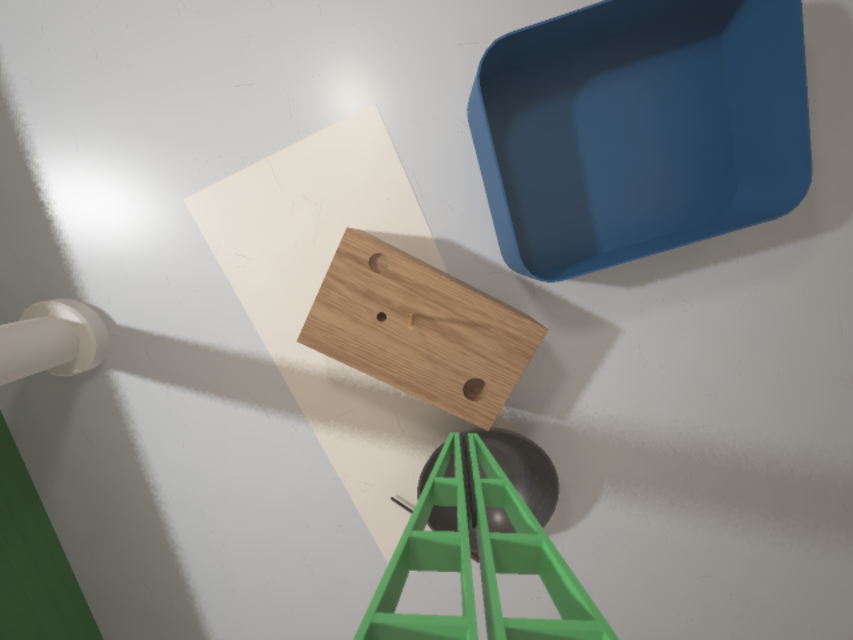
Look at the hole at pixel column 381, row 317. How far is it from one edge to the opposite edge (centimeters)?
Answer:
1.0 centimeters
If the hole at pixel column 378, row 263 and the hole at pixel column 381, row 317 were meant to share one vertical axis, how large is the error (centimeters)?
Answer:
5.1 centimeters
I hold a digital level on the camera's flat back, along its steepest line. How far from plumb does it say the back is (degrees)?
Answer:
78°
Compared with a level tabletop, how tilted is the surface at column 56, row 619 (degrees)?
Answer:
90°
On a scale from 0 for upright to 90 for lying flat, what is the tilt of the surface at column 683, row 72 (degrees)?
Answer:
90°
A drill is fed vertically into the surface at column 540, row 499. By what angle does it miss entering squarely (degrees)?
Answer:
60°
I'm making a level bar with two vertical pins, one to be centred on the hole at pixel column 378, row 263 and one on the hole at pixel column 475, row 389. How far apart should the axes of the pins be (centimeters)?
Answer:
15.8 centimeters
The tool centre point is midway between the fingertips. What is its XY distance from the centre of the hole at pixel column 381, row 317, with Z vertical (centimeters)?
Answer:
5.9 centimeters
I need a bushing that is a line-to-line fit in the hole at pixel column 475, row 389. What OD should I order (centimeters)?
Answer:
2.5 centimeters
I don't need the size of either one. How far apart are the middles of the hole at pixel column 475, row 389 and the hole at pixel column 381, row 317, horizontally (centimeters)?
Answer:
11.9 centimeters
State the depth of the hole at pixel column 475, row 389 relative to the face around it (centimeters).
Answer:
1.8 centimeters
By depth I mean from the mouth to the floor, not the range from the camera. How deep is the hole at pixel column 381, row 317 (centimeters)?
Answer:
1.8 centimeters
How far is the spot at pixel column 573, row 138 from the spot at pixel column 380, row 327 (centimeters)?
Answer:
28.6 centimeters
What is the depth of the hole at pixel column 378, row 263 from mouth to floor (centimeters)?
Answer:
0.5 centimeters
